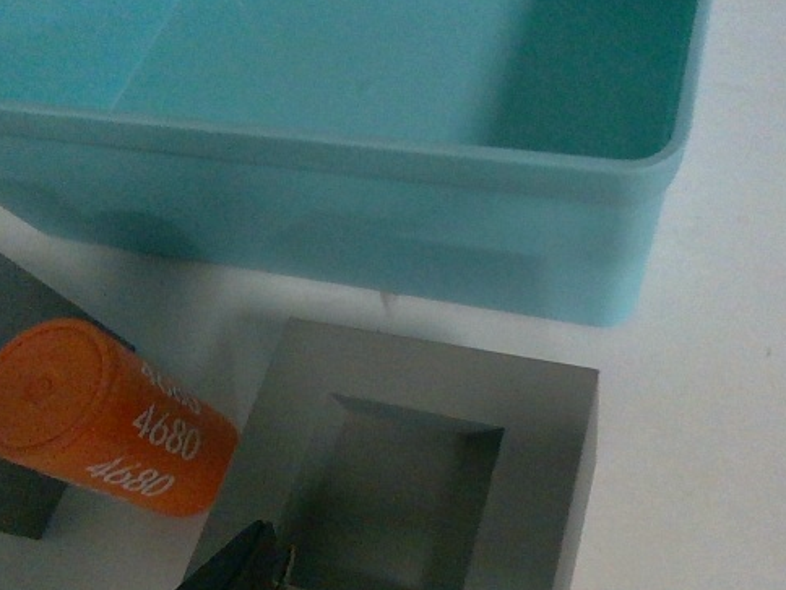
left or right of the jaws: the box located at (x=419, y=470) Answer: left
In order to align with the orange cylinder, should the arm translate left or right? Answer: left
Moving forward 0.044 m along where it's aimed, does the hand stay short of the orange cylinder? Answer: Yes.
